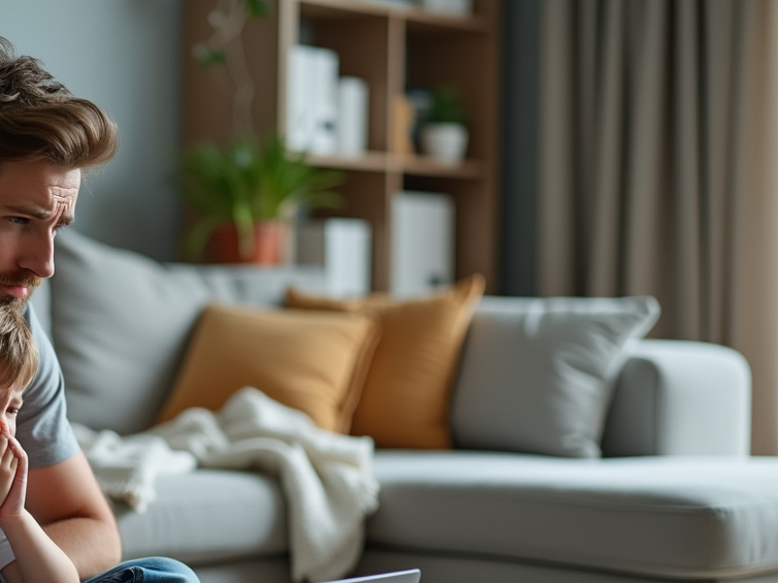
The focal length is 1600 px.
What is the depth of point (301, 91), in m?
4.234
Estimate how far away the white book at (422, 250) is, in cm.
462.9
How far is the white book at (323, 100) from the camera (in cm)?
431.2
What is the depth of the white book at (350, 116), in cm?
441.4
